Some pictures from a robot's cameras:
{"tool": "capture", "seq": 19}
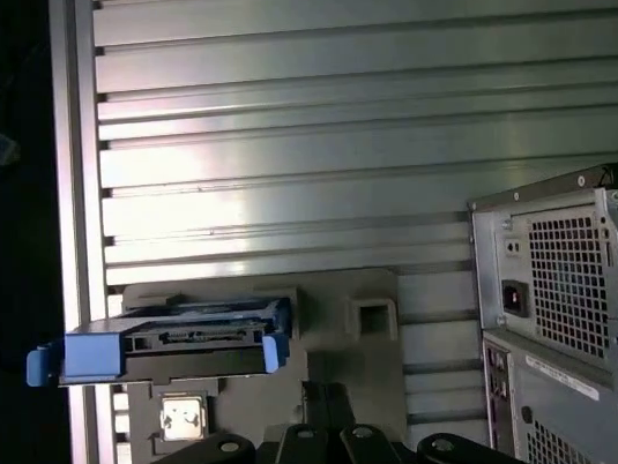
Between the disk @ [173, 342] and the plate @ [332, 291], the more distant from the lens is the plate.
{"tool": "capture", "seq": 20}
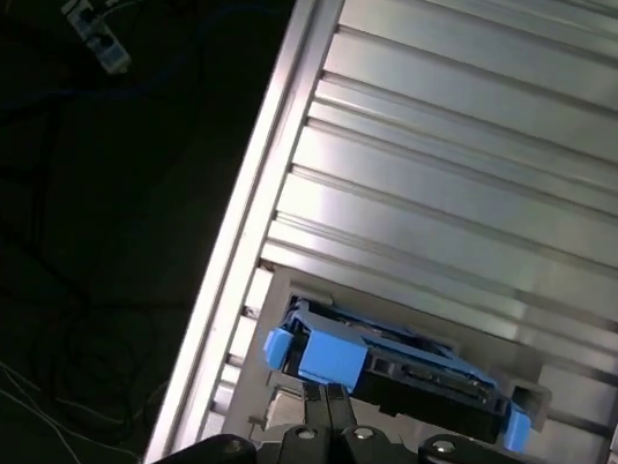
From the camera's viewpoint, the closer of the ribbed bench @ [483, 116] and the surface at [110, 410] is the ribbed bench @ [483, 116].
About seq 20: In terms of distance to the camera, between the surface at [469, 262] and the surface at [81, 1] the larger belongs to the surface at [81, 1].
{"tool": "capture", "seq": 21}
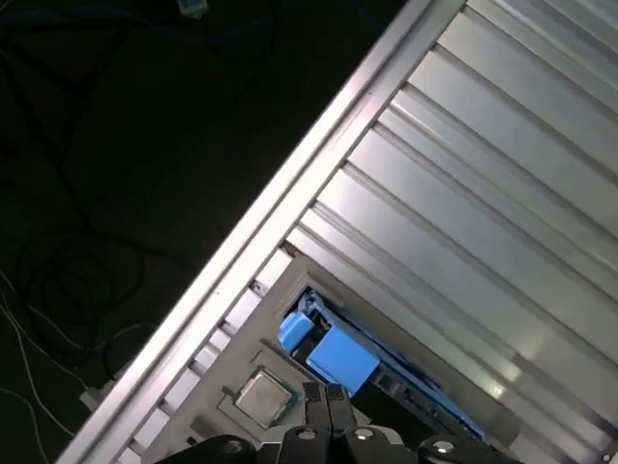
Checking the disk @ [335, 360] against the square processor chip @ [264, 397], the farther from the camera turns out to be the square processor chip.
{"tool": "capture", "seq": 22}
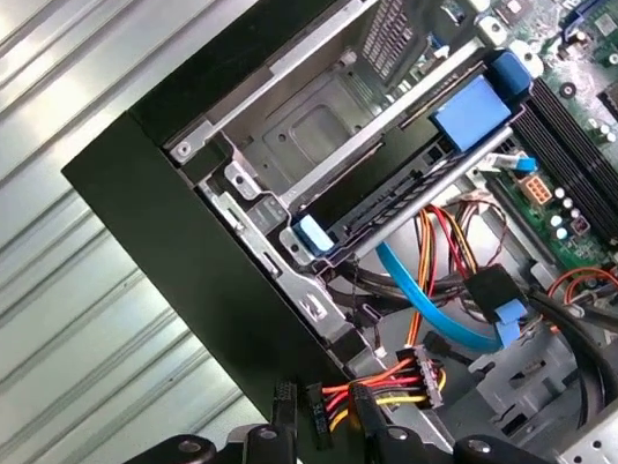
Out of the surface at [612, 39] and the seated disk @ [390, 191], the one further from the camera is the surface at [612, 39].
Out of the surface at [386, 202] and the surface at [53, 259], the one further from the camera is the surface at [53, 259].
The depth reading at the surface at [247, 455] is 9.8cm.
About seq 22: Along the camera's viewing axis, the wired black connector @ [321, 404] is 17.0cm out.
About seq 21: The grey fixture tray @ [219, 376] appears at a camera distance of 35.1cm.
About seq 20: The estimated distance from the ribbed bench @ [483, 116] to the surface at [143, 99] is 106.5cm.
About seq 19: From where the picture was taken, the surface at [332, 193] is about 37.2cm away.
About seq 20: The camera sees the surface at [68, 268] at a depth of 120.3cm.
